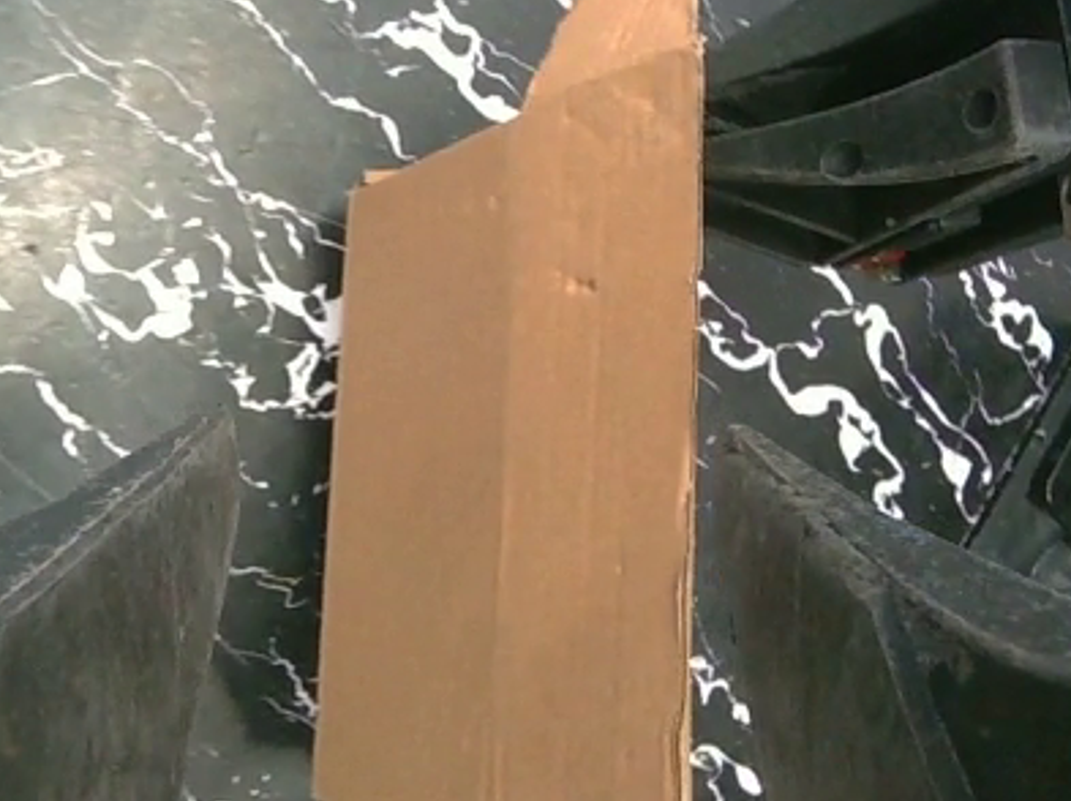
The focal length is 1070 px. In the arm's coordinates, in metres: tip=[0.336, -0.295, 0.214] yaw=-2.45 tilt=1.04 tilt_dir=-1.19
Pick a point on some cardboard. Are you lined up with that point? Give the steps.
Cardboard: pixel (505, 644)
Spot straight below the gripper: (179, 425)
Offset right in the picture ~ 0.036 m
Offset up in the picture ~ -0.041 m
Picture right, in the arm's axes = (cos(yaw), sin(yaw)) = (cos(-2.45), sin(-2.45)) = (-0.770, -0.638)
Picture up, in the arm's axes = (-sin(yaw), cos(yaw)) = (0.638, -0.770)
Move = offset right * picture right + offset up * picture up = 0.036 * (-0.770, -0.638) + (-0.041) * (0.638, -0.770) = (-0.054, 0.009) m
New position = tip + move = (0.336, -0.295) + (-0.054, 0.009) = (0.282, -0.286) m
Distance to move = sqrt((-0.054)**2 + 0.009**2) = 0.055 m
Lined up (within 0.02 m)? 0.055 >= 0.02, so no
